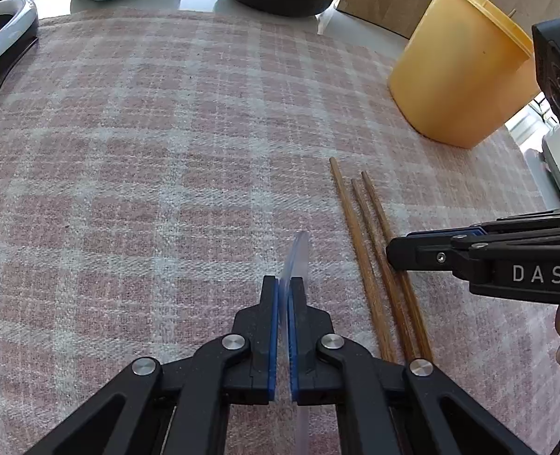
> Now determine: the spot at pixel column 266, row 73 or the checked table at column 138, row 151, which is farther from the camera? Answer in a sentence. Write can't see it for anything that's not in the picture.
The farther one is the spot at pixel column 266, row 73.
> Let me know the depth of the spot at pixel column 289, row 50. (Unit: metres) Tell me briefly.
Depth: 0.233m.
